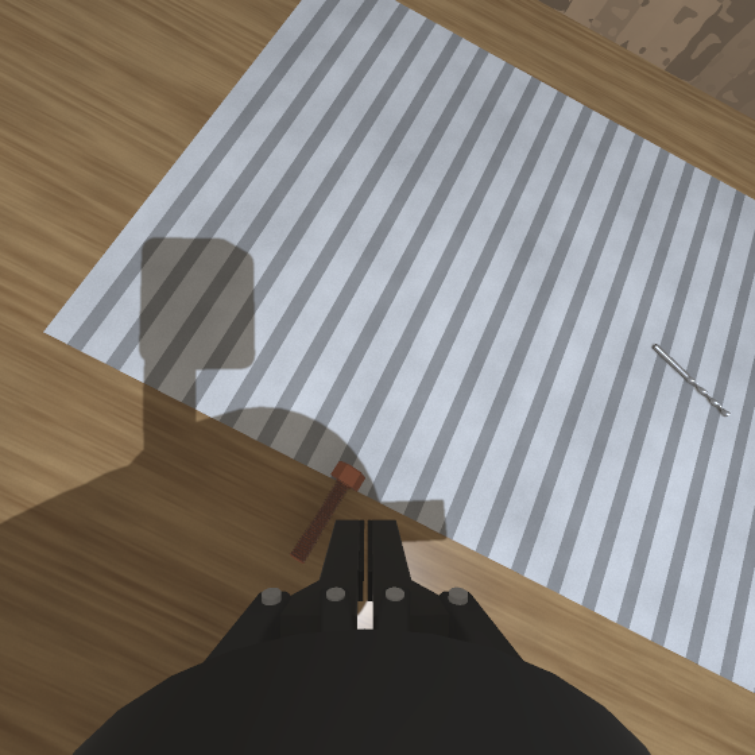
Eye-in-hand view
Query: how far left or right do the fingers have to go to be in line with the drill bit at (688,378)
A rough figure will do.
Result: 18 cm right.
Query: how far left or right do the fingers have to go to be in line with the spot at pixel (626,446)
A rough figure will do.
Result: 14 cm right.
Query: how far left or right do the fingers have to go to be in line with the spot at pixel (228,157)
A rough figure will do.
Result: 7 cm left.
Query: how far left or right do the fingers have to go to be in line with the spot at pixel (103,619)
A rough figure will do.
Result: 11 cm left.
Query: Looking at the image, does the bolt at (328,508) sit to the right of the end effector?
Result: No.
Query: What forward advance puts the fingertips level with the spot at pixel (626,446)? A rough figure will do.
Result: About 9 cm.
